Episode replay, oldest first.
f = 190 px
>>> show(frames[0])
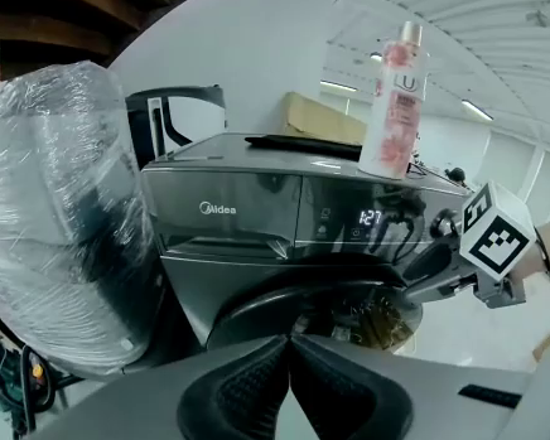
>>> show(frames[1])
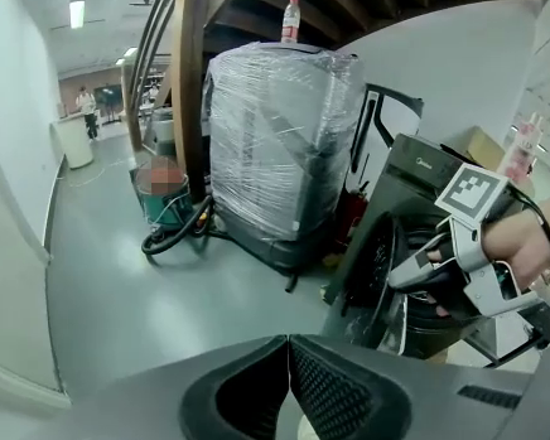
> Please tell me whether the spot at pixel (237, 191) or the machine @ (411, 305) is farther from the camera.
spot at pixel (237, 191)
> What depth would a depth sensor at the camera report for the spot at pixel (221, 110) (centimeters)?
82.4
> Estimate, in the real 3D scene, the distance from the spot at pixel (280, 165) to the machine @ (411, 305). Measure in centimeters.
76.3
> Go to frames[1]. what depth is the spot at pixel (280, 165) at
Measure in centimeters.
77.7
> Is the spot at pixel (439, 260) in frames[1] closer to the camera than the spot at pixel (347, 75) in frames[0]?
yes
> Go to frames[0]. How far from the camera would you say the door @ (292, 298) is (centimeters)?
28.0
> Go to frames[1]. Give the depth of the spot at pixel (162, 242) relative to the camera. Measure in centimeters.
110.6
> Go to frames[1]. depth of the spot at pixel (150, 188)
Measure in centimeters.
97.6
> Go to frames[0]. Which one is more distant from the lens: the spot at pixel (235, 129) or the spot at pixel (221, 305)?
spot at pixel (235, 129)
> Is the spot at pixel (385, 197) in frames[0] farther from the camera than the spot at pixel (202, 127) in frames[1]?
no
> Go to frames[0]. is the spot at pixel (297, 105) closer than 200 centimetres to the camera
yes
